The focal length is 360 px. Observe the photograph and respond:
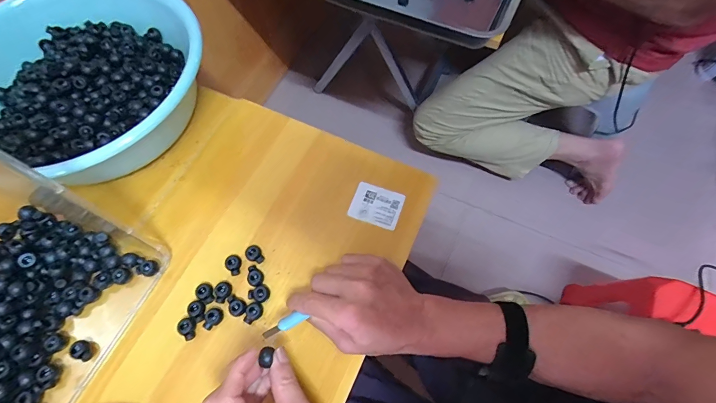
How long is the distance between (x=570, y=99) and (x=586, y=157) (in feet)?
0.564

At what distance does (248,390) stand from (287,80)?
2.862ft

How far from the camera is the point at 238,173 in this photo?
0.438 metres

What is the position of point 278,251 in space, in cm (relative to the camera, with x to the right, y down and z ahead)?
(-9.0, 5.7, 40.8)

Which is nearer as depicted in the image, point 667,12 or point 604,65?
point 667,12

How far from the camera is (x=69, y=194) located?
0.284 metres

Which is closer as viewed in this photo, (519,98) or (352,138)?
(519,98)

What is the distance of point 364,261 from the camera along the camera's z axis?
36.3 cm

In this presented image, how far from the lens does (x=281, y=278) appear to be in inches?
15.68

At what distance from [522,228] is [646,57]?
442mm

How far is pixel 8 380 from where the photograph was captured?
0.332 meters

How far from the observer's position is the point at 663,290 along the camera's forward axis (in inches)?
21.95

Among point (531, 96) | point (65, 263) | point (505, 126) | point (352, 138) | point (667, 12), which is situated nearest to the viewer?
point (65, 263)

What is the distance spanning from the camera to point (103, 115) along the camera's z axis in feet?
1.366

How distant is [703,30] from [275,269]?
2.156 feet

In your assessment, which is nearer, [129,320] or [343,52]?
[129,320]

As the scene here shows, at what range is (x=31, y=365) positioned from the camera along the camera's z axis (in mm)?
344

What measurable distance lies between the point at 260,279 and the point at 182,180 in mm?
164

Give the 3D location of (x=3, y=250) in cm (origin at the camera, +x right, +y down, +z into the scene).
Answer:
(-34.6, 4.7, 35.2)

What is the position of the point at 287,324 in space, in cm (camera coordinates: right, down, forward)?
(-6.7, 11.7, 34.3)

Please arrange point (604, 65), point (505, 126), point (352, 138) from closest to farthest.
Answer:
point (604, 65) → point (505, 126) → point (352, 138)

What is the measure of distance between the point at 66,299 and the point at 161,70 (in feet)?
0.942

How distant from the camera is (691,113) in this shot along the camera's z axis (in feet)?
2.623
